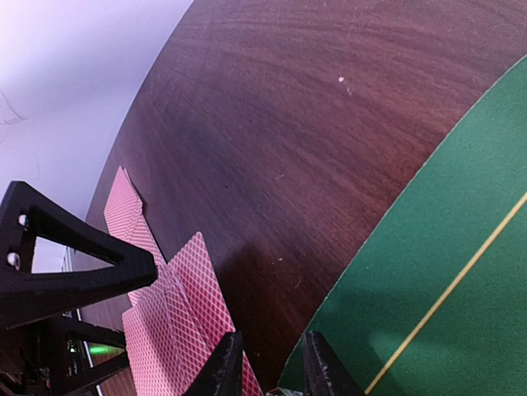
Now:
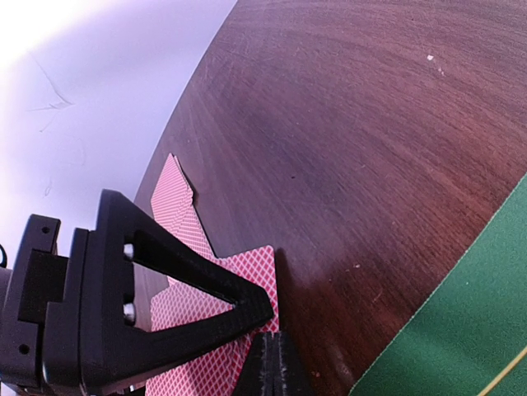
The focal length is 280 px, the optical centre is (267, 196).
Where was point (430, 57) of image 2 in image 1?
[341, 78]
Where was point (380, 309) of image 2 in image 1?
[301, 294]
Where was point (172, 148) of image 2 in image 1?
[122, 161]
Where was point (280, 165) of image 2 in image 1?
[215, 176]
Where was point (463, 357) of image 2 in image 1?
[371, 328]
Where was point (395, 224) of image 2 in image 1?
[308, 223]
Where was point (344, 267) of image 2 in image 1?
[270, 261]
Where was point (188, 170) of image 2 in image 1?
[137, 182]
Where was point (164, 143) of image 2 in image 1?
[114, 156]
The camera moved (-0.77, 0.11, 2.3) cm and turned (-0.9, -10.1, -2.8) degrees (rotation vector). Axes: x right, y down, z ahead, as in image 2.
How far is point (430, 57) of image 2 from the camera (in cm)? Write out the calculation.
In image 1: (341, 78)
Lens distortion: too large to triangulate
Depth by eye ≈ 9.2 cm
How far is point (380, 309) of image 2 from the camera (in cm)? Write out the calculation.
In image 1: (301, 294)
Lens distortion: too large to triangulate
Depth by eye ≈ 8.9 cm
